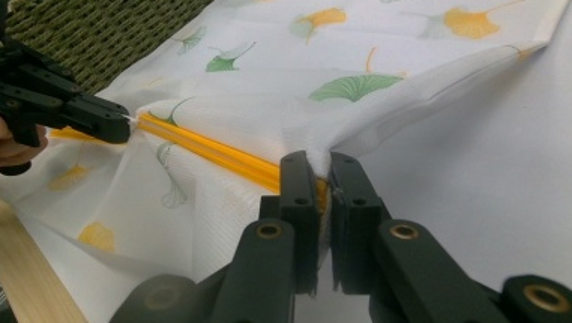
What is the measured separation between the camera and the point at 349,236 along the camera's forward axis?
80 mm

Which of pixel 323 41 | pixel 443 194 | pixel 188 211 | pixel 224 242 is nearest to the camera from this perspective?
pixel 224 242

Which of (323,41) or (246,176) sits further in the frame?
(323,41)

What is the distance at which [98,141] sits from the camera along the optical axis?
13.06 inches

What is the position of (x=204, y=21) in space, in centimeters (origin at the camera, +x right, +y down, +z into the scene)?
(-10.9, -18.7, 43.4)

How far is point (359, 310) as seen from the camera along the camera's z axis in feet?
0.537

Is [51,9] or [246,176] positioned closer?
[246,176]

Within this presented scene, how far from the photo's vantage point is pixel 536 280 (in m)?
0.058

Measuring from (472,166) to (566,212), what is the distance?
0.048 meters

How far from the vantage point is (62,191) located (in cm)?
30.3

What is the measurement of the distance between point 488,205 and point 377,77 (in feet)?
0.419

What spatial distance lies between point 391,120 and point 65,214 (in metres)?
0.281

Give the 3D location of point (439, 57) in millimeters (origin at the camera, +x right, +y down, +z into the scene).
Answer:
(117, -79, 247)

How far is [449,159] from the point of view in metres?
0.197

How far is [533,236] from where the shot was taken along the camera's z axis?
158mm

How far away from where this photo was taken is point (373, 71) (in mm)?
263

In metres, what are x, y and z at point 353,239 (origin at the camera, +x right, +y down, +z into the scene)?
(0.017, 0.019, 0.080)

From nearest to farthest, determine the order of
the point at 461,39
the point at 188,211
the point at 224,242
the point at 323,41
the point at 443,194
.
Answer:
1. the point at 224,242
2. the point at 443,194
3. the point at 188,211
4. the point at 461,39
5. the point at 323,41

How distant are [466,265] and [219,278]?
142 millimetres

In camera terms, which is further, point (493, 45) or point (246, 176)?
point (493, 45)

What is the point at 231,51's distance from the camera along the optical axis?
1.182 feet

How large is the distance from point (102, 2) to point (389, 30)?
318 millimetres

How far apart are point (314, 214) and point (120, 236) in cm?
21.1
